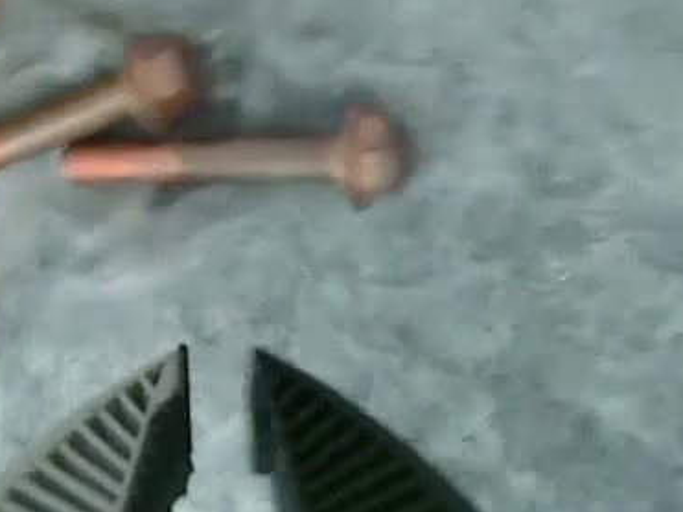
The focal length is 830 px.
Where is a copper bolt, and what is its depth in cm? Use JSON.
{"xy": [363, 159], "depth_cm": 15.5}
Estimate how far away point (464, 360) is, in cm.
16.8
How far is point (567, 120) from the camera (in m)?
0.155
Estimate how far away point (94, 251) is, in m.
0.189
